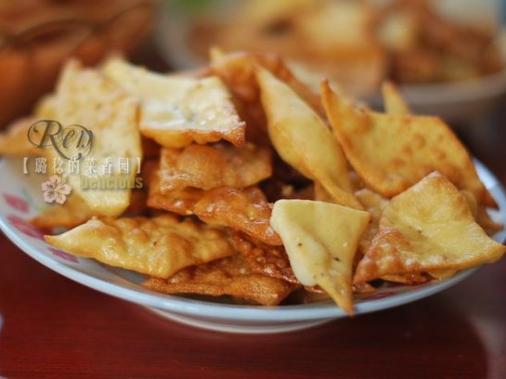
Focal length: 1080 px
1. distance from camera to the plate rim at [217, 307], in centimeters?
~41 centimeters
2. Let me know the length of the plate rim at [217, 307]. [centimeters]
~18 centimeters
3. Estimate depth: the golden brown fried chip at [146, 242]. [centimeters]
~43 centimeters
